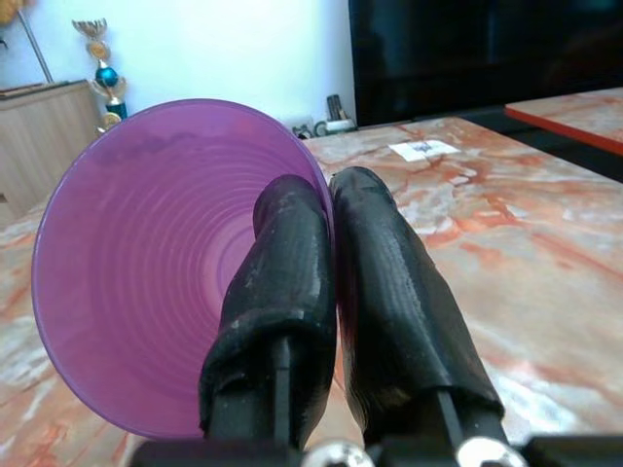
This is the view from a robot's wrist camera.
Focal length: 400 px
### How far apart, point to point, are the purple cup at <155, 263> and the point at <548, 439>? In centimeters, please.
approx. 11.6 cm

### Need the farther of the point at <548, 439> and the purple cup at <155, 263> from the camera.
the purple cup at <155, 263>

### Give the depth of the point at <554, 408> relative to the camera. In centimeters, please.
approx. 23.2 cm

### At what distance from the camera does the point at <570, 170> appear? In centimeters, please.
approx. 54.4 cm

